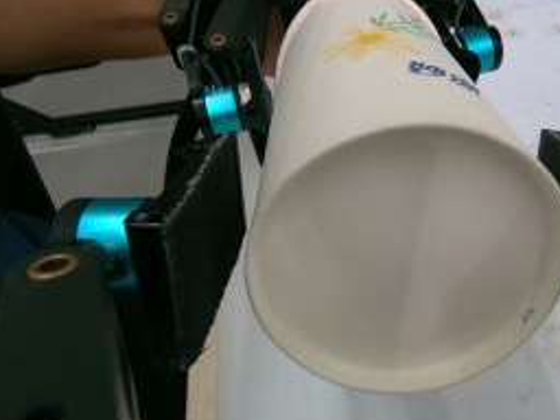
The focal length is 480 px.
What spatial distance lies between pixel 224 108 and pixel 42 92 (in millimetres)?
1697

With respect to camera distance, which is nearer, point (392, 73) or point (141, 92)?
point (392, 73)

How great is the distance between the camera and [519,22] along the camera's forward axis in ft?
1.225

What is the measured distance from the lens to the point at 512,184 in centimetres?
6.8

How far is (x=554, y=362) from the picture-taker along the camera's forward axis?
7.15 inches

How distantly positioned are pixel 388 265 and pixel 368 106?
0.085 ft

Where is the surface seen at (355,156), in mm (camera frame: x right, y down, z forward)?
(11, -8, 67)

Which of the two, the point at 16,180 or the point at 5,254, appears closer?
the point at 5,254

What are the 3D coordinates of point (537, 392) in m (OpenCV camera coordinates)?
(0.100, 0.072, 0.175)

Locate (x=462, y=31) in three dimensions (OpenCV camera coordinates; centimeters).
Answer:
(6.2, -6.1, 15.2)

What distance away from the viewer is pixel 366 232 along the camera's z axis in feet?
0.243

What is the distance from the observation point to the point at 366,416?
7.29 inches

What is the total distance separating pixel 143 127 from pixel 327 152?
1427mm

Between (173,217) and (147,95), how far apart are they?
1532 millimetres

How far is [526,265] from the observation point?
75mm

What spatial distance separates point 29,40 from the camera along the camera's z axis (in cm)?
31.5

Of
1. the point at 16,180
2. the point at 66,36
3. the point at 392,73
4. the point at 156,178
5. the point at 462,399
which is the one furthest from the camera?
the point at 156,178

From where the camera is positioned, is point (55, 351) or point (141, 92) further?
point (141, 92)

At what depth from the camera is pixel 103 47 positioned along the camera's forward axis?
0.307 metres

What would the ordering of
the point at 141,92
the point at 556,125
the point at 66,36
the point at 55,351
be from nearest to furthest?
the point at 55,351, the point at 556,125, the point at 66,36, the point at 141,92

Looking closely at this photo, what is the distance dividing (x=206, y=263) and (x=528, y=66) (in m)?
0.335

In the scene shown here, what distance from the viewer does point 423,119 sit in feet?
0.209
